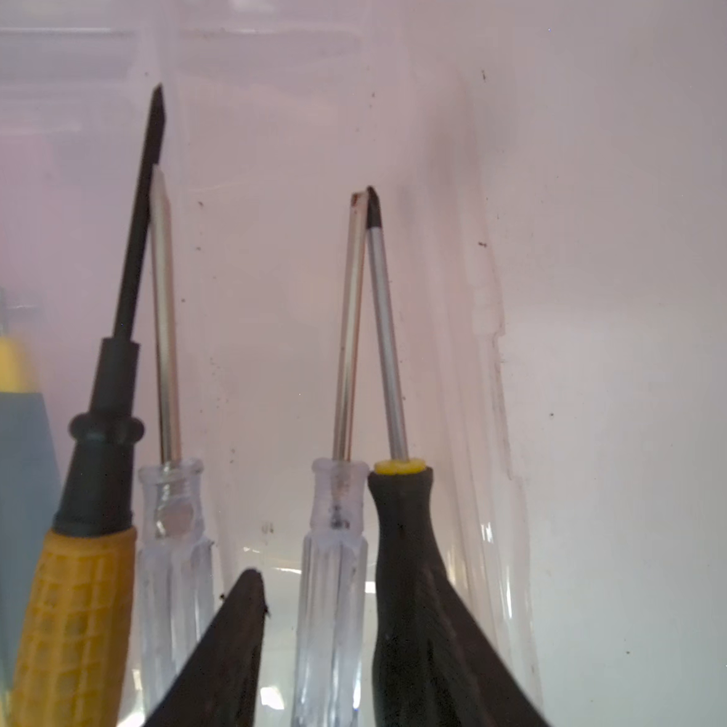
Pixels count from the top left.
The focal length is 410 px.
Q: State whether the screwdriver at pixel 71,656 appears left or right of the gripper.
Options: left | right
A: left
